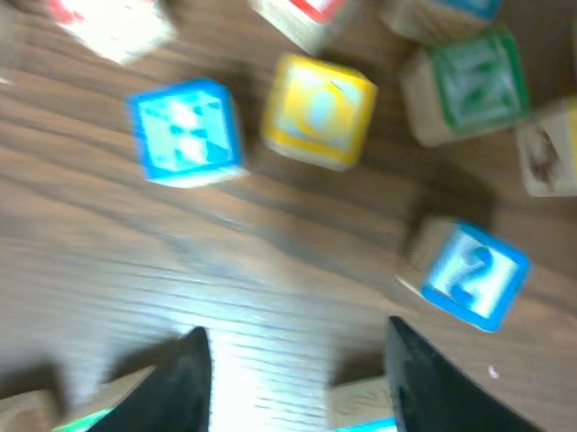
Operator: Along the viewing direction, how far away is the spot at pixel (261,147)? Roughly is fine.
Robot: 16 cm
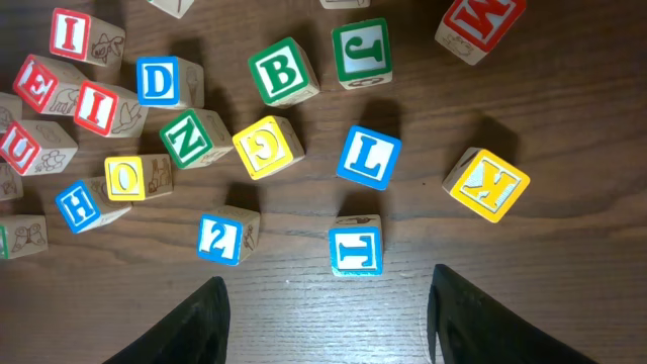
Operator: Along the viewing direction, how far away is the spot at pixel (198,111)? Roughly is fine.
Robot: 21 cm
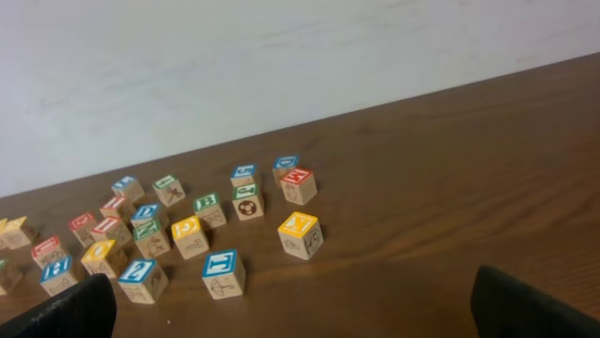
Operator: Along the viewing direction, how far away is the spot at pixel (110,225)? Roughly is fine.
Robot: 42 cm
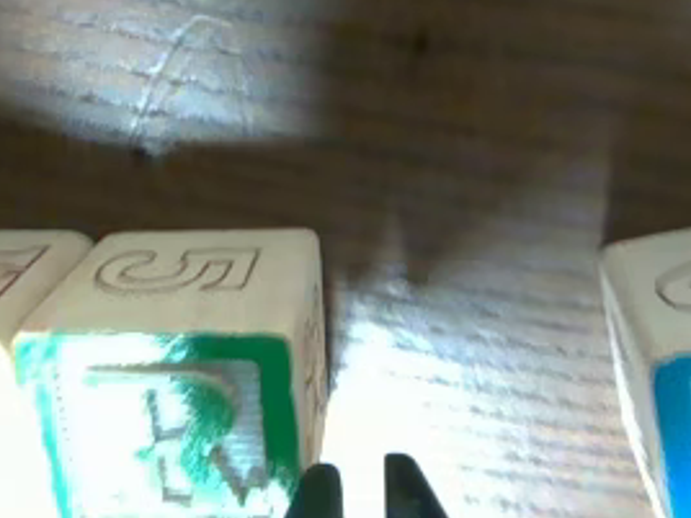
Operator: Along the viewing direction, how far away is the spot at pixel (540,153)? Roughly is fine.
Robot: 11 cm
